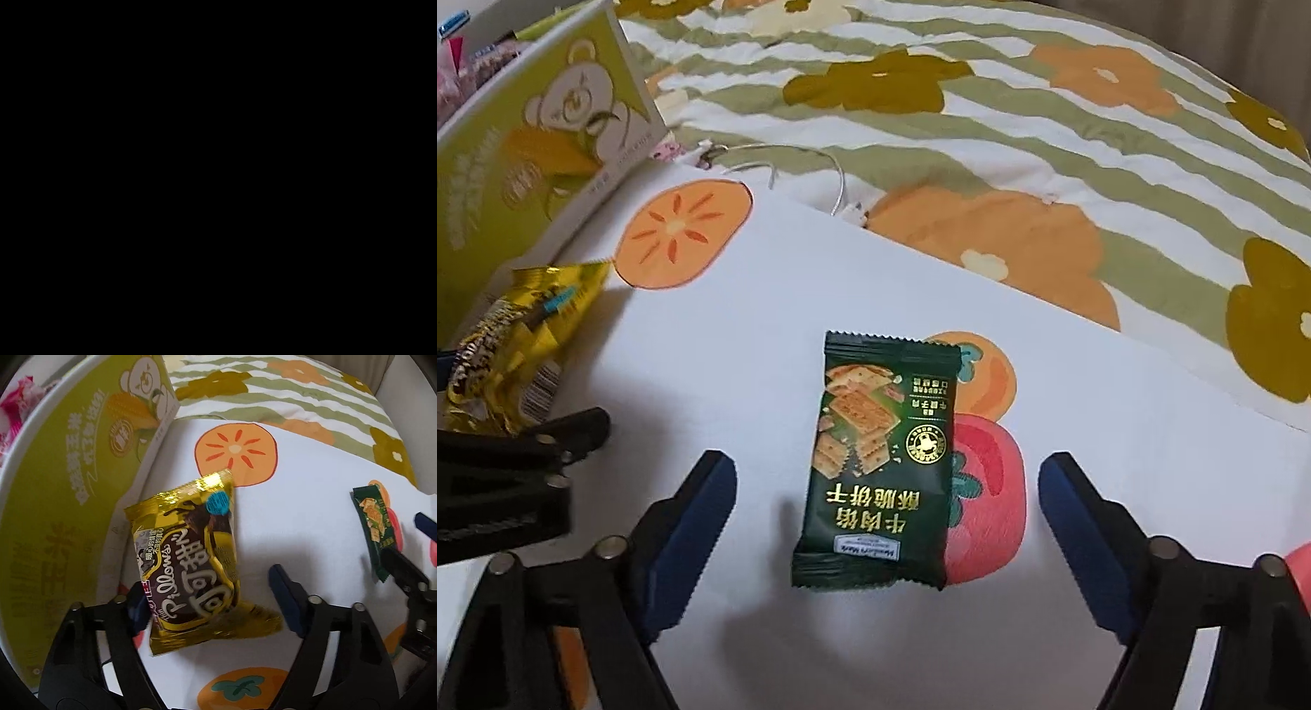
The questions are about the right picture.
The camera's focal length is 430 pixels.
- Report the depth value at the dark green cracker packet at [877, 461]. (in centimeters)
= 13.6
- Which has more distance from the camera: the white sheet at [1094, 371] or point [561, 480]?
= white sheet at [1094, 371]
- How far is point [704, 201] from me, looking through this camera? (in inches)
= 8.4
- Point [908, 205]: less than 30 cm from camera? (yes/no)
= no
